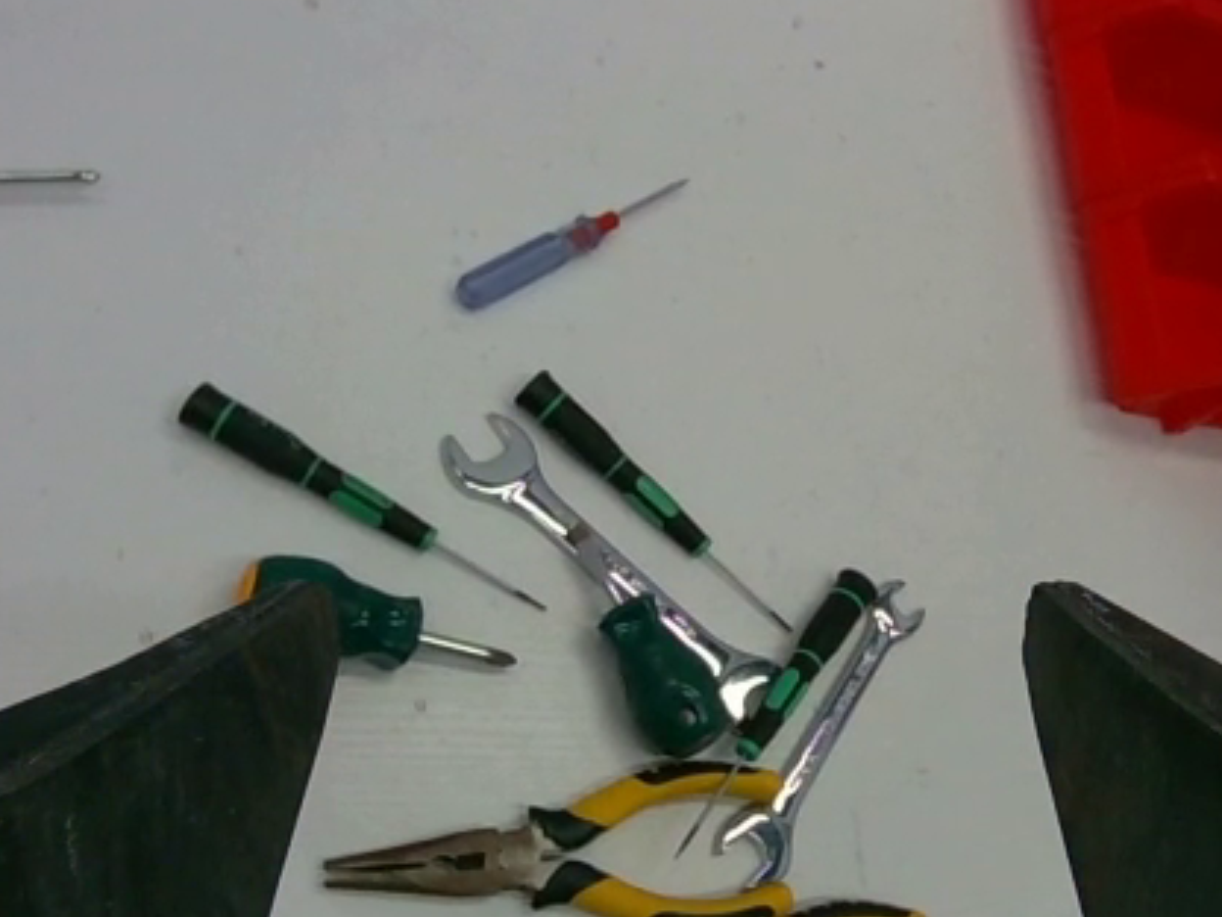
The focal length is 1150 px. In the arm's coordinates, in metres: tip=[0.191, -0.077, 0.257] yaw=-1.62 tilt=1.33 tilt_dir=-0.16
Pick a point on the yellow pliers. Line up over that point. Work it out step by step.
Yellow pliers: pixel (468, 862)
Going straight down, the gripper lands at: (388, 841)
Error right in the picture: about 0.025 m
Error up in the picture: about -0.007 m
Picture right, in the arm's axes = (cos(yaw), sin(yaw)) = (cos(-1.62), sin(-1.62)) = (-0.049, -0.999)
Picture up, in the arm's axes = (-sin(yaw), cos(yaw)) = (0.999, -0.049)
Move = error right * picture right + error up * picture up = 0.025 * (-0.049, -0.999) + (-0.007) * (0.999, -0.049) = (-0.008, -0.025) m
New position = tip + move = (0.191, -0.077) + (-0.008, -0.025) = (0.183, -0.102) m
Length of the move = sqrt((-0.008)^2 + (-0.025)^2) = 0.026 m
Lined up before moving (within 0.02 m)? 0.026 >= 0.02, so no
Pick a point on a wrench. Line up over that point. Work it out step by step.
Wrench: pixel (762, 824)
Going straight down, the gripper lands at: (388, 841)
Error right in the picture: about 0.138 m
Error up in the picture: about 0.012 m
Picture right, in the arm's axes = (cos(yaw), sin(yaw)) = (cos(-1.62), sin(-1.62)) = (-0.049, -0.999)
Picture up, in the arm's axes = (-sin(yaw), cos(yaw)) = (0.999, -0.049)
Move = error right * picture right + error up * picture up = 0.138 * (-0.049, -0.999) + 0.012 * (0.999, -0.049) = (0.005, -0.138) m
New position = tip + move = (0.191, -0.077) + (0.005, -0.138) = (0.196, -0.215) m
Length of the move = sqrt(0.005^2 + (-0.138)^2) = 0.138 m
Lined up before moving (within 0.02 m)? 0.138 >= 0.02, so no
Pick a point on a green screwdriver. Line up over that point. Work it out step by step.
Green screwdriver: pixel (221, 418)
Going straight down, the gripper lands at: (388, 841)
Error right in the picture: about -0.075 m
Error up in the picture: about 0.137 m
Picture right, in the arm's axes = (cos(yaw), sin(yaw)) = (cos(-1.62), sin(-1.62)) = (-0.049, -0.999)
Picture up, in the arm's axes = (-sin(yaw), cos(yaw)) = (0.999, -0.049)
Move = error right * picture right + error up * picture up = -0.075 * (-0.049, -0.999) + 0.137 * (0.999, -0.049) = (0.141, 0.068) m
New position = tip + move = (0.191, -0.077) + (0.141, 0.068) = (0.332, -0.009) m
Length of the move = sqrt(0.141^2 + 0.068^2) = 0.157 m
Lined up before moving (within 0.02 m)? 0.157 >= 0.02, so no
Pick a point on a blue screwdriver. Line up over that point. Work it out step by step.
Blue screwdriver: pixel (541, 257)
Going straight down, the gripper lands at: (388, 841)
Error right in the picture: about 0.036 m
Error up in the picture: about 0.238 m
Picture right, in the arm's axes = (cos(yaw), sin(yaw)) = (cos(-1.62), sin(-1.62)) = (-0.049, -0.999)
Picture up, in the arm's axes = (-sin(yaw), cos(yaw)) = (0.999, -0.049)
Move = error right * picture right + error up * picture up = 0.036 * (-0.049, -0.999) + 0.238 * (0.999, -0.049) = (0.236, -0.048) m
New position = tip + move = (0.191, -0.077) + (0.236, -0.048) = (0.427, -0.125) m
Length of the move = sqrt(0.236^2 + (-0.048)^2) = 0.241 m
Lined up before moving (within 0.02 m)? 0.241 >= 0.02, so no
